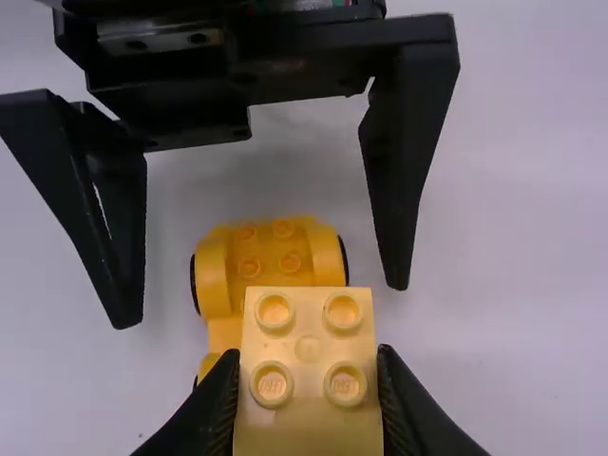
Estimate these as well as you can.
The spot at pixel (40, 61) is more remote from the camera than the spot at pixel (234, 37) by 141mm.
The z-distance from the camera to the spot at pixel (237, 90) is 139mm.
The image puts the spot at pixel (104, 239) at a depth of 120mm.
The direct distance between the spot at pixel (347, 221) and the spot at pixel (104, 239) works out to 110mm.
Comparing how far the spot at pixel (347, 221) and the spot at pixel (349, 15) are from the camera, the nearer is the spot at pixel (349, 15).
